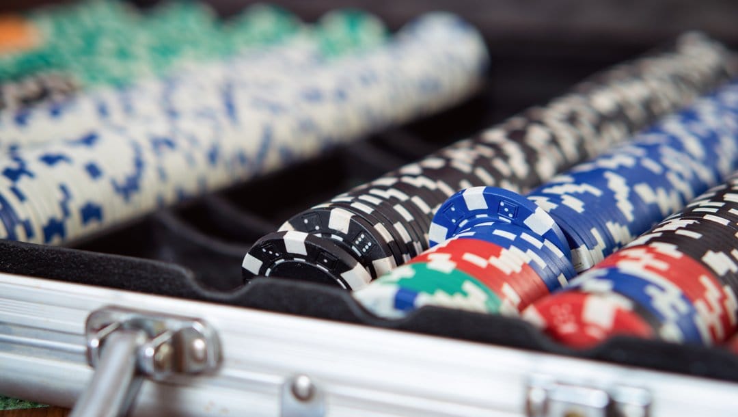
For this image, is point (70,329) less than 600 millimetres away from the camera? Yes.
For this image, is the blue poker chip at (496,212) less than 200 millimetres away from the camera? No.
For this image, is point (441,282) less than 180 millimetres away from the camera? No.
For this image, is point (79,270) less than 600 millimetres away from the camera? Yes.
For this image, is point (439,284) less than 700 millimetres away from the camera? Yes.
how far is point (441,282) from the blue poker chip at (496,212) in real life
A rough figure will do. About 41 millimetres.
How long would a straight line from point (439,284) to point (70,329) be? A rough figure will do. About 105 millimetres.
